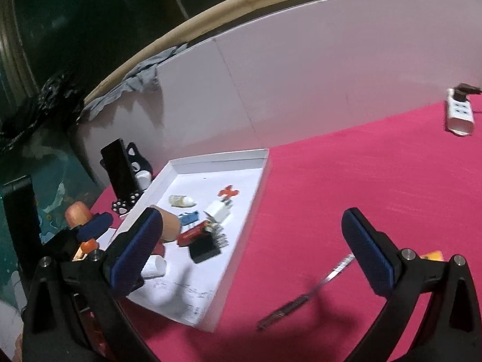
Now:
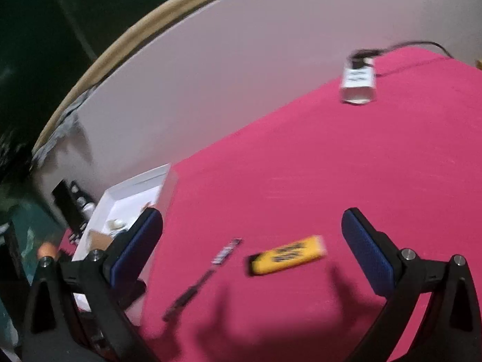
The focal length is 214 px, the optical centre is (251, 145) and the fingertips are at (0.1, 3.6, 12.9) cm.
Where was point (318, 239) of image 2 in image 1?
[440, 254]
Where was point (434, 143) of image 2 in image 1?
out of view
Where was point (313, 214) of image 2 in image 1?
[431, 231]
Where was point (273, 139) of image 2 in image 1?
[383, 149]
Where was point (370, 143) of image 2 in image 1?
[471, 174]
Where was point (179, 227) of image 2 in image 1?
[274, 222]
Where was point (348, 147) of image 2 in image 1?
[454, 174]
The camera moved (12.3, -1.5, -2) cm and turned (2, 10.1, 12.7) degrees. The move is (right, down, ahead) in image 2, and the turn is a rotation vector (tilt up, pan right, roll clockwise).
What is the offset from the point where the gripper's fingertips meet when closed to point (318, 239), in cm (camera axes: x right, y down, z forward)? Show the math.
In image 1: (440, 254)
Lens distortion: too large to triangulate
Depth ≈ 18.7 cm
Right of the camera ≈ 6.4 cm
Down from the camera ≈ 9.0 cm
Offset = (right, down, depth) - fingertips = (6.4, 9.0, 18.7) - (0.1, 3.6, 12.9) = (6.3, 5.4, 5.8) cm
If I closed now, would that point be between the fingertips? no
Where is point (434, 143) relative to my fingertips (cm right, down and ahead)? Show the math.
In image 1: out of view, so can't triangulate
Depth ≈ 19.1 cm
Right of the camera ≈ 22.5 cm
Down from the camera ≈ -0.3 cm
Offset = (right, down, depth) - fingertips = (22.5, -0.3, 19.1) - (0.1, 3.6, 12.9) = (22.4, -3.9, 6.2) cm
If I closed now, would that point be between the fingertips? no
